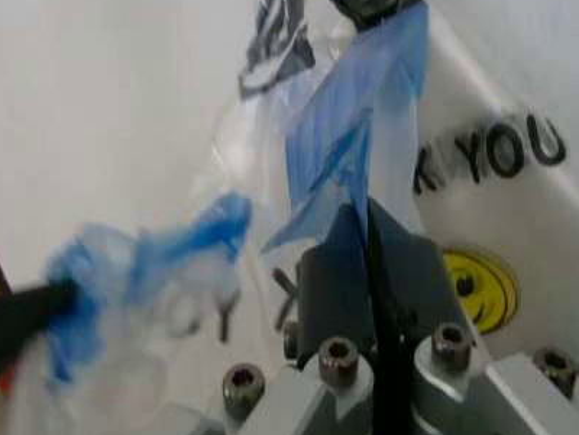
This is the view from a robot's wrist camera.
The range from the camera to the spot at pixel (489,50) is 34.6 cm.
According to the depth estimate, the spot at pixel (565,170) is 29.9 cm from the camera.
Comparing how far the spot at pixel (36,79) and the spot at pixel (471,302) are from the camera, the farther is the spot at pixel (36,79).
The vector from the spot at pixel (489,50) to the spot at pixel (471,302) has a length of 14.8 cm.
